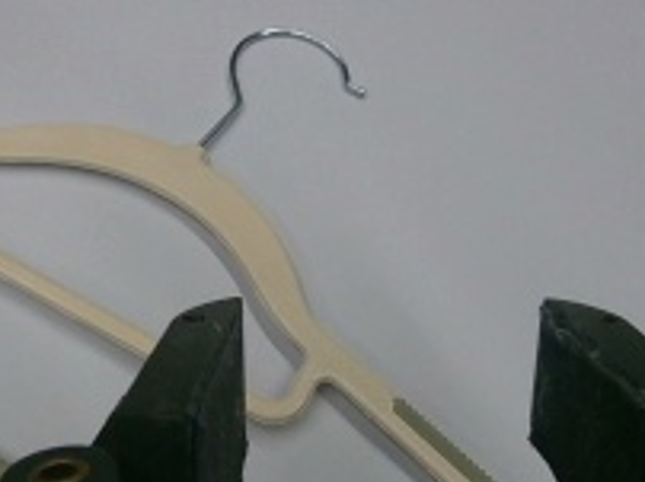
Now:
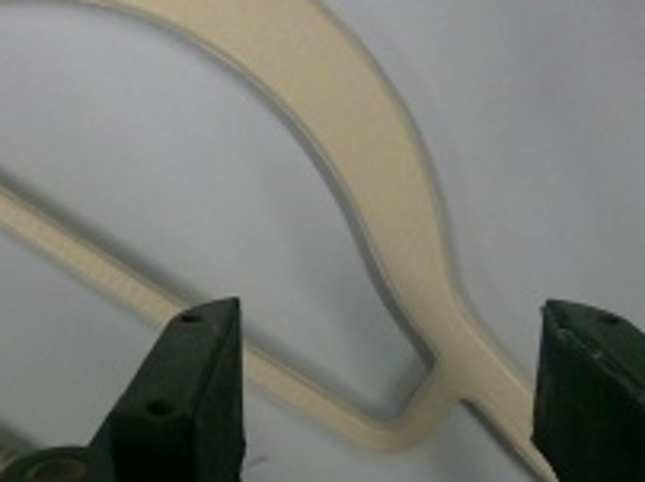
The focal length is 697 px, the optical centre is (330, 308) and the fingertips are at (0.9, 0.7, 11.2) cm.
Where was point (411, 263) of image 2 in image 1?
[281, 296]
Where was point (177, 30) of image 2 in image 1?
[136, 181]
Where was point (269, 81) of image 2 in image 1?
[191, 203]
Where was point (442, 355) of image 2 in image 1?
[308, 350]
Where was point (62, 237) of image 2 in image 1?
[49, 290]
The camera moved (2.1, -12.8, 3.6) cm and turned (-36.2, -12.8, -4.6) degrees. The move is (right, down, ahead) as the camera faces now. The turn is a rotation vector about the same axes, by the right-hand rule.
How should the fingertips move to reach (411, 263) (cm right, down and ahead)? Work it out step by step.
In image 1: (281, 296)
Lens distortion: small
Corrected for the turn = (281, 296) rotated by (36.2, 12.8, 4.6) degrees = (474, -224)
Parallax in y = -224 − 263 = -487 px
Pixels from centre = -224 − 308 = -532 px
Depth = (focal length × move down − pixels from centre × move ahead) / parallax = (697 × (-12.8) − (-532) × 3.6) / (-487) = (-8921.6 − (-1915.2)) / (-487) = -7006.4 / (-487) = 14.4 cm
Right of the camera = (x − centre x) × depth / focal length = (411 − 330) × 14.4 / 697 = 1.7 cm
Down from the camera = (y − centre y) × depth / focal length = (263 − 308) × 14.4 / 697 = -0.9 cm
Offset = (right, down, depth) − fingertips = (1.7, -0.9, 14.4) − (0.9, 0.7, 11.2) = (0.8, -1.6, 3.2) cm
Between the fingers? no
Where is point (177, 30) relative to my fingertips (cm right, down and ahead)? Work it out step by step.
In image 1: (136, 181)
Lens distortion: small
Corrected for the turn = (136, 181) rotated by (36.2, 12.8, 4.6) degrees = (293, -424)
Parallax in y = -424 − 30 = -454 px
Pixels from centre = -424 − 308 = -732 px
Depth = (focal length × move down − pixels from centre × move ahead) / parallax = (697 × (-12.8) − (-732) × 3.6) / (-454) = (-8921.6 − (-2635.2)) / (-454) = -6286.4 / (-454) = 13.8 cm
Right of the camera = (x − centre x) × depth / focal length = (177 − 330) × 13.8 / 697 = -3.0 cm
Down from the camera = (y − centre y) × depth / focal length = (30 − 308) × 13.8 / 697 = -5.5 cm
Offset = (right, down, depth) − fingertips = (-3.0, -5.5, 13.8) − (0.9, 0.7, 11.2) = (-3.9, -6.2, 2.6) cm
Between the fingers? no
